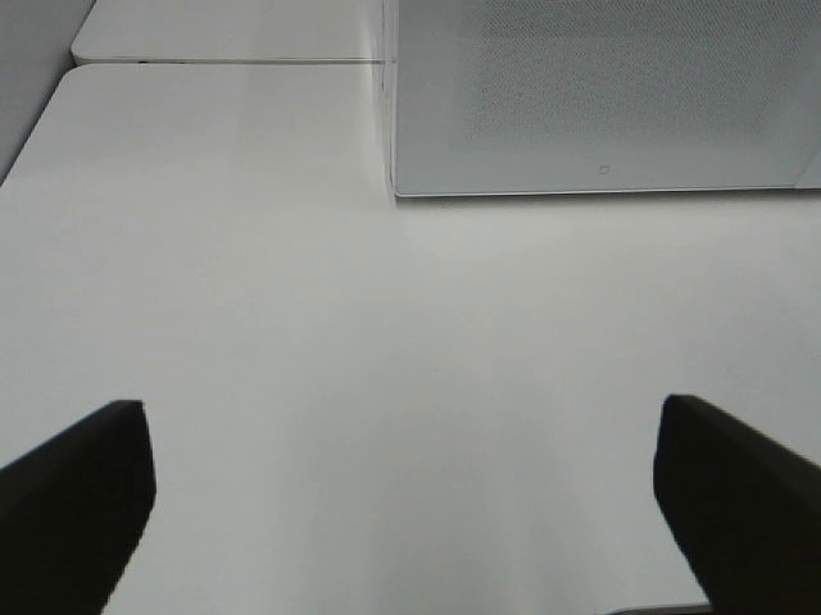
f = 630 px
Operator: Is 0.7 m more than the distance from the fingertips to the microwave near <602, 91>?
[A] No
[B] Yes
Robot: B
